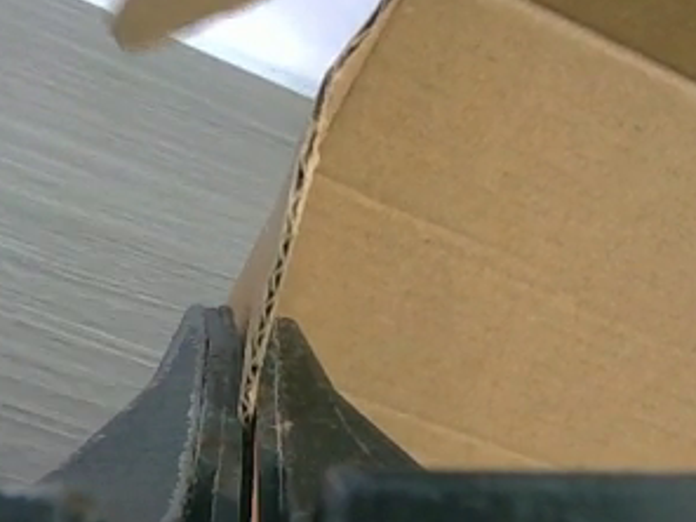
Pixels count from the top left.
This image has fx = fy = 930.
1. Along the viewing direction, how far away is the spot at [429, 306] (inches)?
6.8 inches
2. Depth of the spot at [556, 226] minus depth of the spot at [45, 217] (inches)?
-7.9 inches
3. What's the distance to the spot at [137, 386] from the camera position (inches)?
13.4 inches
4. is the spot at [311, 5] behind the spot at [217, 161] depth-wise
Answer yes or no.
yes
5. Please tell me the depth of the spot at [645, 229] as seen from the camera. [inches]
6.7 inches
